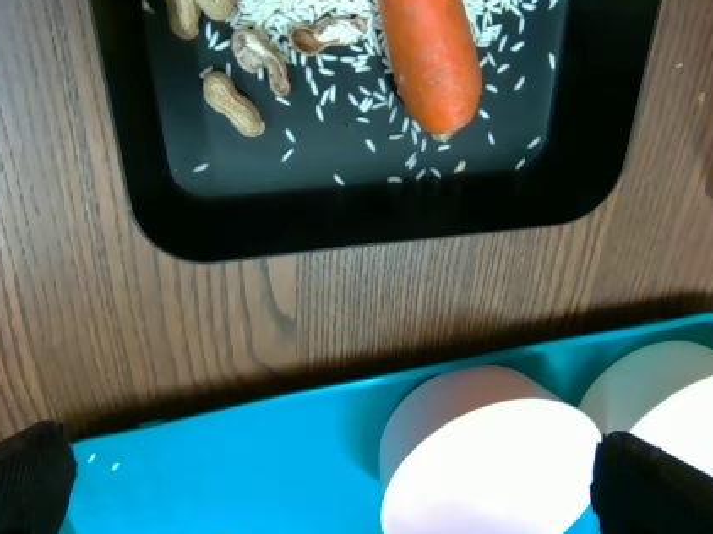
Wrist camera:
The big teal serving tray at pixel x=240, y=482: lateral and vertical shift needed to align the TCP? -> 51 mm to the left, 170 mm down.
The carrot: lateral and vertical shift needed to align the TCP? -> 32 mm to the right, 60 mm up.
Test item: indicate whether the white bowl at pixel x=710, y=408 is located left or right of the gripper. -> Right.
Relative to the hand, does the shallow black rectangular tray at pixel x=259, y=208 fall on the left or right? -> Left.
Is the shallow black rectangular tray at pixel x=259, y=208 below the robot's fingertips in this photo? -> No.
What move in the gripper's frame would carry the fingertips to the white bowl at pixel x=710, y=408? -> 195 mm to the right, 121 mm down, 148 mm forward.
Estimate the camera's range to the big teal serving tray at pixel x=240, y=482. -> 300 mm.
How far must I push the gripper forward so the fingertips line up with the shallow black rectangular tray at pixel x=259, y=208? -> 143 mm.
